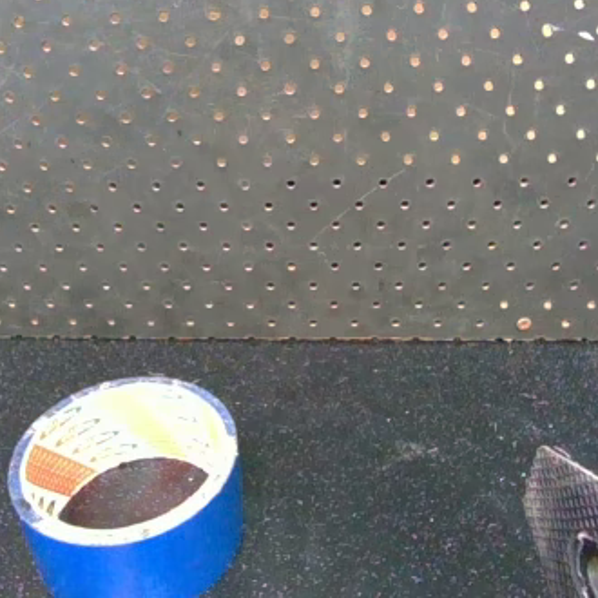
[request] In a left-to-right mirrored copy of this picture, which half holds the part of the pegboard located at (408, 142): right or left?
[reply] Left
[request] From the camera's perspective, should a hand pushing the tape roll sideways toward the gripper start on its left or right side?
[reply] Left
